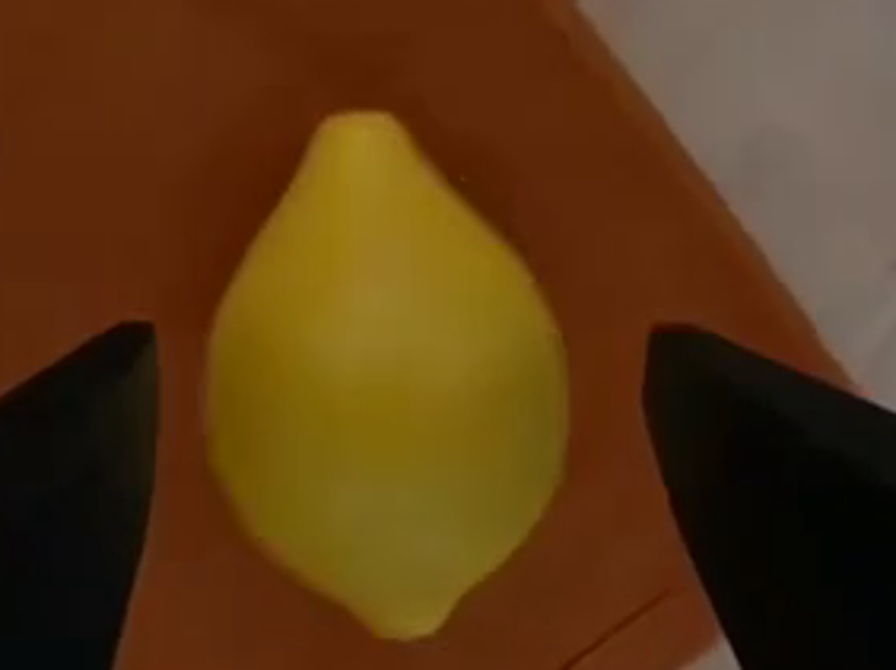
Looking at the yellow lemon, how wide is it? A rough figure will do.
5 cm
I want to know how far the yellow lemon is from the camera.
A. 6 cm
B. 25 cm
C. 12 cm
C
